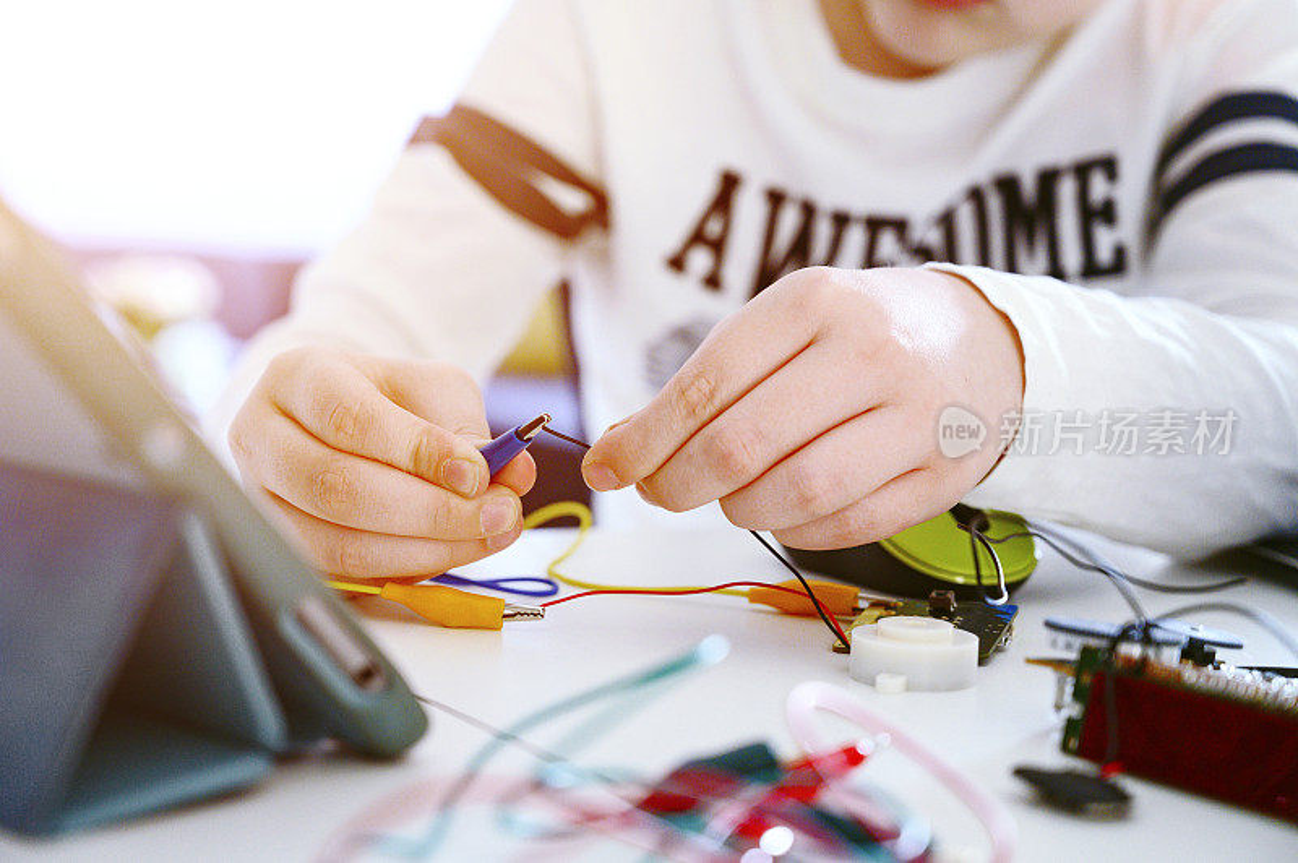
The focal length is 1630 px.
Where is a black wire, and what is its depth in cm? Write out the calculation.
Position in the image: (758, 536)
Edges: (544, 425), (849, 646)
Size in the image = √((849 − 544)² + (646 − 425)²) = 377 px
True size ≈ 10.3 cm
Depth = focal length × true size ÷ size in the image = 1630 × 10.3 ÷ 377 = 44.5 cm
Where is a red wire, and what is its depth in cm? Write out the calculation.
Position in the image: (670, 594)
Edges: (541, 604), (800, 591)
Size in the image = √((800 − 541)² + (604 − 591)²) = 259 px
True size ≈ 7.5 cm
Depth = focal length × true size ÷ size in the image = 1630 × 7.5 ÷ 259 = 47.2 cm
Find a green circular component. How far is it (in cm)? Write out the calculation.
Position in the image: (954, 552)
Edges: (878, 544), (1035, 552)
Size in the image = √((1035 − 878)² + (552 − 544)²) = 157 px
True size ≈ 4.6 cm
Depth = focal length × true size ÷ size in the image = 1630 × 4.6 ÷ 157 = 47.8 cm
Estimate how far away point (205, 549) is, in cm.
31.0
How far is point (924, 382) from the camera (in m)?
0.431
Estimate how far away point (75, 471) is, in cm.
31.4
